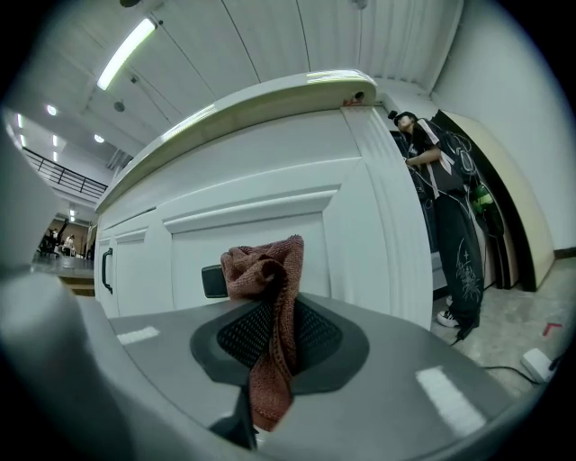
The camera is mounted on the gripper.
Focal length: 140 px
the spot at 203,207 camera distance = 14.1 cm
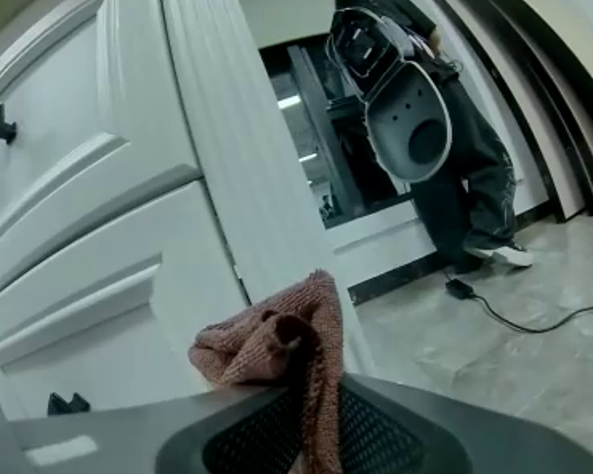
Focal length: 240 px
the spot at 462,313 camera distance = 62.1 cm
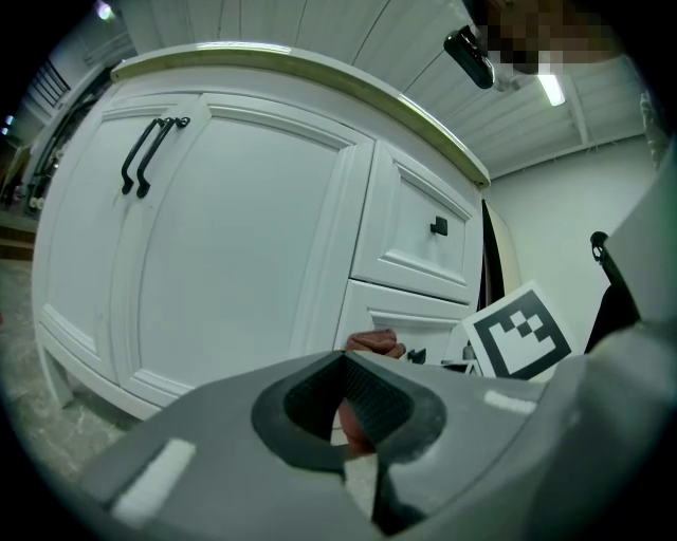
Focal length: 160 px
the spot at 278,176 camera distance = 16.5 cm
